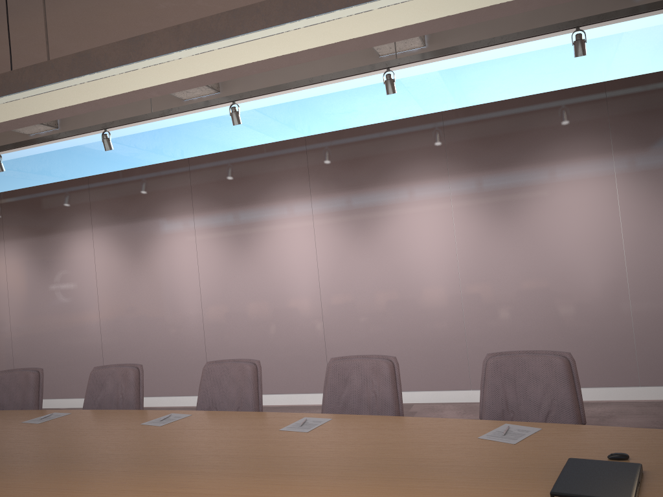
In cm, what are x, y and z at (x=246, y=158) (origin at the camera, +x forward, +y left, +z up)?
(679, 101, 106)

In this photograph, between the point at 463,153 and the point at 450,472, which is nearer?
the point at 450,472

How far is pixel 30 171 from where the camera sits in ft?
27.4

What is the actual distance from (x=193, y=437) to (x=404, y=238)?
12.4ft

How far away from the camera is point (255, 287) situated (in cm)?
675

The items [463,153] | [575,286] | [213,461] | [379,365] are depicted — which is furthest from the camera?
[463,153]

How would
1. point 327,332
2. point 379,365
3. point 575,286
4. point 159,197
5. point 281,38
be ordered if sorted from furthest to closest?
point 159,197 → point 327,332 → point 575,286 → point 379,365 → point 281,38

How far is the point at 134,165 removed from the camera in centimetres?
772

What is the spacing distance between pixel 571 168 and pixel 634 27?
5.17ft

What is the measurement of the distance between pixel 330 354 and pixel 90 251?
3.54 metres

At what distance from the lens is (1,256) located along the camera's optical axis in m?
8.09

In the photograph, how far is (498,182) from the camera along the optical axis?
5.82 metres

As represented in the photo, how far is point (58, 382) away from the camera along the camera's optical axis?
7739 mm

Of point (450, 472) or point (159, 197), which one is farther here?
point (159, 197)

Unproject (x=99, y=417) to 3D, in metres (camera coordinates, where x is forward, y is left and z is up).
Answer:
(3.49, 1.41, -1.02)

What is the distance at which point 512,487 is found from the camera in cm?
185

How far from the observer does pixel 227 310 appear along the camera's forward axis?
22.5 ft

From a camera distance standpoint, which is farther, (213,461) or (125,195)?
(125,195)

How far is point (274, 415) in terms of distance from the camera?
3107mm

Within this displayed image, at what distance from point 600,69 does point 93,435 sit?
18.4 feet

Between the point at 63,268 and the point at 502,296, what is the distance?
566 cm

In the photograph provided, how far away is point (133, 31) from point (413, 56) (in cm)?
231

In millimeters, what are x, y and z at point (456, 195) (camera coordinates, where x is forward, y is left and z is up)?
(5966, -1295, 548)
